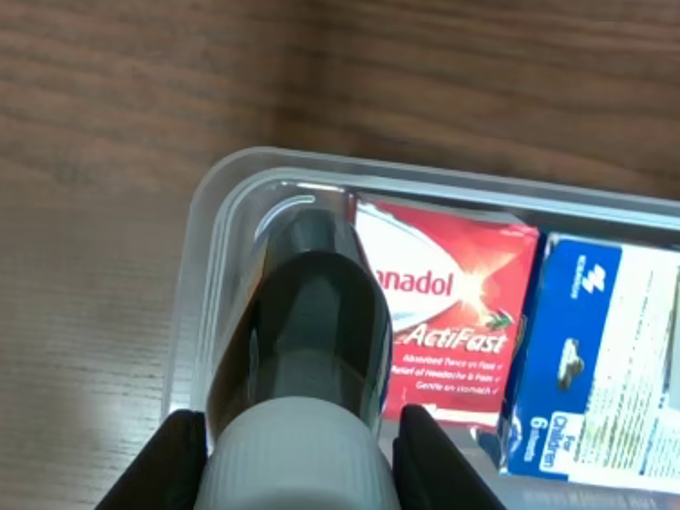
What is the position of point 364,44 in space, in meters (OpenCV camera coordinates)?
(0.010, -0.087, 0.242)

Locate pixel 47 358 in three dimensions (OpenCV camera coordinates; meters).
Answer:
(-0.127, 0.045, 0.245)

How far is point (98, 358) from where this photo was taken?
248 millimetres

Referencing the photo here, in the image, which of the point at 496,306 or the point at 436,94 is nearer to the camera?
the point at 496,306

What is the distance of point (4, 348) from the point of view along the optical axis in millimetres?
242

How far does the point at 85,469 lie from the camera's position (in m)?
0.255

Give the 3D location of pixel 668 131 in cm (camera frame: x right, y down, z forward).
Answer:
(14.1, -5.4, 26.6)

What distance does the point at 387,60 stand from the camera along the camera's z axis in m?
0.244

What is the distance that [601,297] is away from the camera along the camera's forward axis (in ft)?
0.789

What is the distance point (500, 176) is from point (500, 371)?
3.25 inches

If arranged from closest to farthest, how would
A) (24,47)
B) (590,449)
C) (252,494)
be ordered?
1. (252,494)
2. (24,47)
3. (590,449)

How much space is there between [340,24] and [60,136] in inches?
4.92

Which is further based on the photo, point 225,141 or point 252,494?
point 225,141

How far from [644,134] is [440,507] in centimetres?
24.4

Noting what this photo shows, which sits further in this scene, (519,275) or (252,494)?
(519,275)

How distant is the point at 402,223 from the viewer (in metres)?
0.217

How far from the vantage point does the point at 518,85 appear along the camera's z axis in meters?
0.254

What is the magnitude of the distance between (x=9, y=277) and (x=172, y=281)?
0.069 metres

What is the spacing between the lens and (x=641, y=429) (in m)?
0.254

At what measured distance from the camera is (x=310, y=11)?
23.7 cm

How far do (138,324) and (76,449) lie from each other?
6.4cm

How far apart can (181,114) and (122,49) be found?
36 millimetres

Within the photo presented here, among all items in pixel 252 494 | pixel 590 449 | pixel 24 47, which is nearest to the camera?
pixel 252 494
